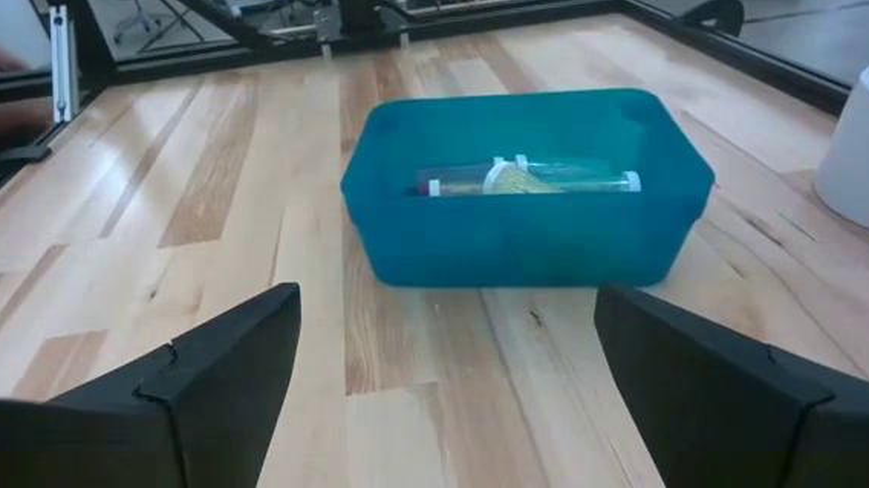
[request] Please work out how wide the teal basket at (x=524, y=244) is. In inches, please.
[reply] The physical width of the teal basket at (x=524, y=244) comes out to 7.1 inches.
